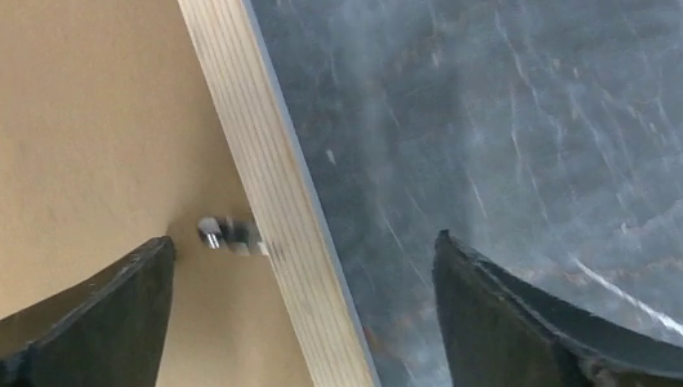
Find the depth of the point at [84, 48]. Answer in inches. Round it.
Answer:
around 6 inches
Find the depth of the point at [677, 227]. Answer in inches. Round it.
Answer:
around 6 inches
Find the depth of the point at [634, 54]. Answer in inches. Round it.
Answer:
around 6 inches
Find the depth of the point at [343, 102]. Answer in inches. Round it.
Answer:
around 6 inches
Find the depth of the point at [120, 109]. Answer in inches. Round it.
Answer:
around 6 inches
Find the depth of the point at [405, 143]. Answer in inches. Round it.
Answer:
around 6 inches
